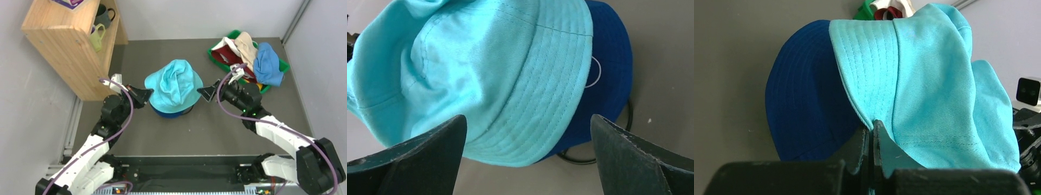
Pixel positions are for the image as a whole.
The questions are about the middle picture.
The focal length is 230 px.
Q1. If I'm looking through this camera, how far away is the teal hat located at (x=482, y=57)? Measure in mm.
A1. 165 millimetres

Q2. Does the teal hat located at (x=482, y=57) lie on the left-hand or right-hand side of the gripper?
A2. left

